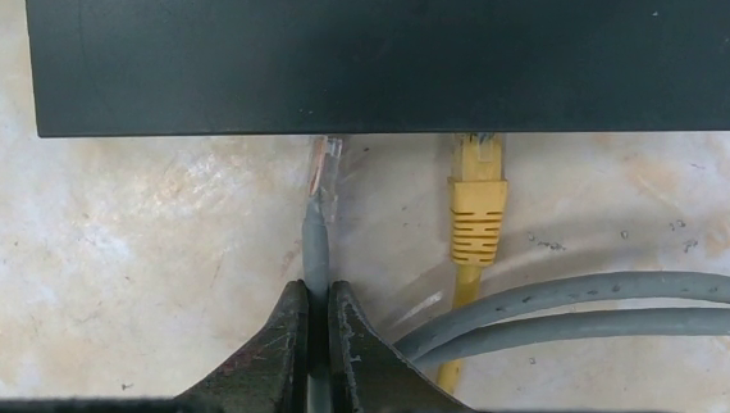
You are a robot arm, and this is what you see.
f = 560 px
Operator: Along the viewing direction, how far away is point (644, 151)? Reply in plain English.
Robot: Looks like 6.0 in.
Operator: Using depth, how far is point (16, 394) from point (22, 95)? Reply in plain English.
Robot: It comes to 3.3 in.
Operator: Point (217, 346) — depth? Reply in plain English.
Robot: 6.0 in or so.
